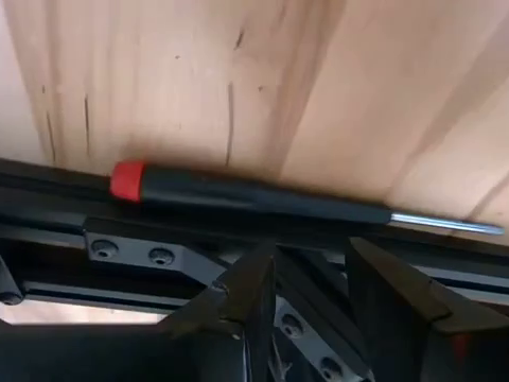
Input: After turning the image a quarter turn clockwise, would the dark frame rail at (x=11, y=191) sit above or below the red-and-black screwdriver at (x=245, y=193)?
a. above
b. below
Output: a
Input: If this photo were mirrored left-to-right, would the red-and-black screwdriver at (x=245, y=193) appear on the right or left of the dark frame rail at (x=11, y=191)?
a. right
b. left
Output: b
